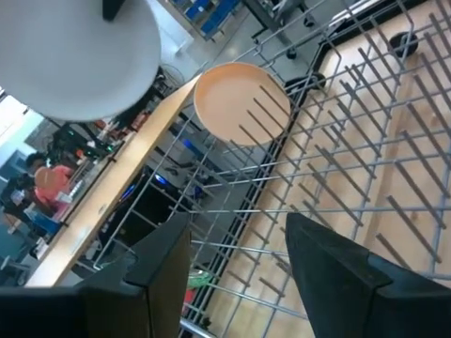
How far across, left or right, is the white plate at column 71, row 61 from the jaws? Measured sideways from the fingers, the position of the white plate at column 71, row 61 is 0.176 m to the left.
how far is the white plate at column 71, row 61 in front of gripper along the direction its pointing Ignoring sideways offset, the white plate at column 71, row 61 is ahead of the fingertips along the gripper's pointing direction by 0.284 m.
